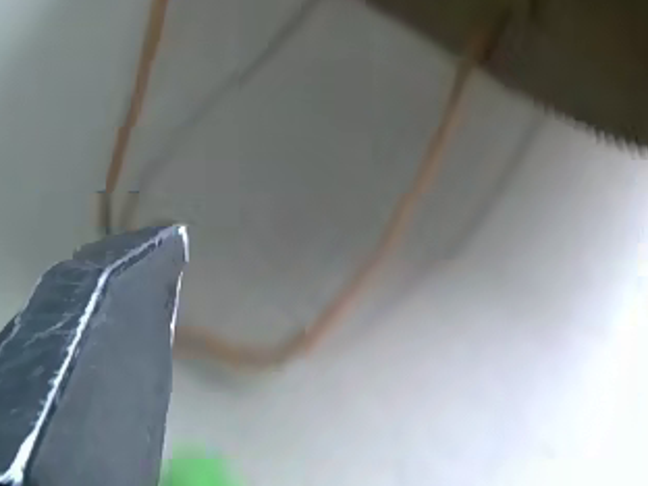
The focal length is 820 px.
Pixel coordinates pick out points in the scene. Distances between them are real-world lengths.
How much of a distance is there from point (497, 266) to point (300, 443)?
5.8cm

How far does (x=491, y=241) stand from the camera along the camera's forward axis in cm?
18.4

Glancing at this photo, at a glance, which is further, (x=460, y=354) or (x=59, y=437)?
(x=460, y=354)

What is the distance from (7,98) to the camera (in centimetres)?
22.9

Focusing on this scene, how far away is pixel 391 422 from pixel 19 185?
4.60 inches

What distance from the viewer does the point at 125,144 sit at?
21.6 cm

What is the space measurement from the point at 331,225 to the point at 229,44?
0.060m

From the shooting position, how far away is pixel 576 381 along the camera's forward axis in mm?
171

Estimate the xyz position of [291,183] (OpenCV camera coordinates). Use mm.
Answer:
(-8, -15, 202)

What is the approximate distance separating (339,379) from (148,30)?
11.2 centimetres

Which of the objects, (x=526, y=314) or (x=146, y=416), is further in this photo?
(x=526, y=314)

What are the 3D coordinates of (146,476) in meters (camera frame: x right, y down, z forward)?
(-0.017, 0.022, 0.081)

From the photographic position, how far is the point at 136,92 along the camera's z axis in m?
0.221

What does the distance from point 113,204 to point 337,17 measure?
2.99 inches

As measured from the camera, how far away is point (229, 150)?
0.209 meters

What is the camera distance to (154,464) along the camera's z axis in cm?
8.4

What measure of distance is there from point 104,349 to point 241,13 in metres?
0.163

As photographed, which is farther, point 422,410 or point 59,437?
point 422,410

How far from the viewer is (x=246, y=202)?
20.3 cm

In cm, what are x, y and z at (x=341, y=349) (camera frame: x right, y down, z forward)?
(0.4, 2.4, 18.6)

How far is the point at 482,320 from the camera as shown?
0.180 metres
